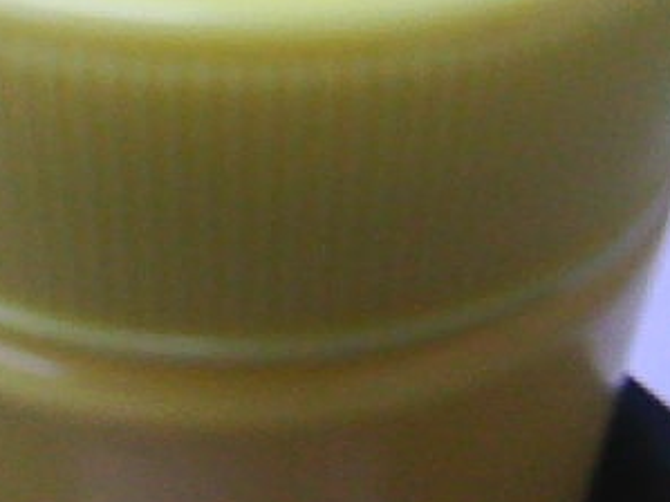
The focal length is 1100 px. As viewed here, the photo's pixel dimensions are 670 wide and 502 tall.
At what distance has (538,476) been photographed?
83 mm

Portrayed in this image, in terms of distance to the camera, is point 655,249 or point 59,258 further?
point 655,249

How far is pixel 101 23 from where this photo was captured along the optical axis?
5.0 cm

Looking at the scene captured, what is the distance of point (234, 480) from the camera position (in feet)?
0.215

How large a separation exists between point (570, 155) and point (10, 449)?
0.037 m

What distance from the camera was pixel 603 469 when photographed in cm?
9.4

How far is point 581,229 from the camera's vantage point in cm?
7.3

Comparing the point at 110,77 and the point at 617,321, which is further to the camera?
the point at 617,321

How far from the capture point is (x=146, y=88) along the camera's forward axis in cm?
5.0

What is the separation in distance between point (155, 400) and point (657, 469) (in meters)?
0.042

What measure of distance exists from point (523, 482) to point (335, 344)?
0.025m

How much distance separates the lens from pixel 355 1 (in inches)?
2.05

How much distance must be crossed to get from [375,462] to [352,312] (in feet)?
0.037

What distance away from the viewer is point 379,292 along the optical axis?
6.2 cm

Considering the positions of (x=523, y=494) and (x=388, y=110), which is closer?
(x=388, y=110)

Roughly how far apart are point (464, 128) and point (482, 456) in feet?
0.087

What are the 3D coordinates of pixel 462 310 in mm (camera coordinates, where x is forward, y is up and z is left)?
(67, -3, -7)

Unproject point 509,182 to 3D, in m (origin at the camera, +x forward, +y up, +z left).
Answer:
(0.062, 0.004, -0.010)

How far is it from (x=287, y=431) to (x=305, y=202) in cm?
1.5

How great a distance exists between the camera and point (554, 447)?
0.083m

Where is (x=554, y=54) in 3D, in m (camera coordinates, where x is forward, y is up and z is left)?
(0.059, 0.010, -0.012)
